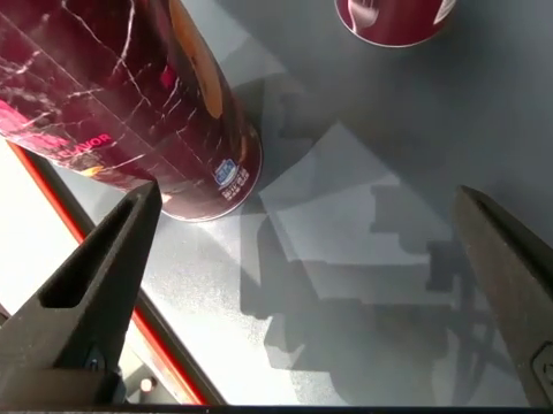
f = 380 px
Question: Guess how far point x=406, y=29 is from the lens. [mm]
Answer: 216

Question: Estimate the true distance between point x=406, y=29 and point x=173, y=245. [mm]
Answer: 182

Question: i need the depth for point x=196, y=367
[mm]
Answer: 196

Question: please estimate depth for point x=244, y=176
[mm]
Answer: 194

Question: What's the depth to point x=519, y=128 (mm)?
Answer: 213

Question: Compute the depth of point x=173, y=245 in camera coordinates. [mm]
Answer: 214

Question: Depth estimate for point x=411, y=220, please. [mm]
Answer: 205

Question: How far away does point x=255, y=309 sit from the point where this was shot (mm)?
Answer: 201

